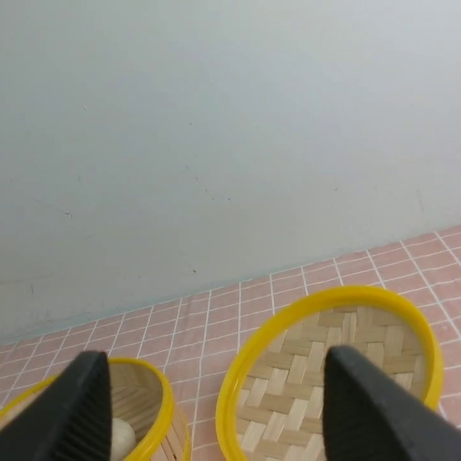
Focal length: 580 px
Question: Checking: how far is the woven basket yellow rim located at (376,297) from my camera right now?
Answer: Maybe 571 millimetres.

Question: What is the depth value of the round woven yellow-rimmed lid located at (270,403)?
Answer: Somewhere near 585 millimetres.

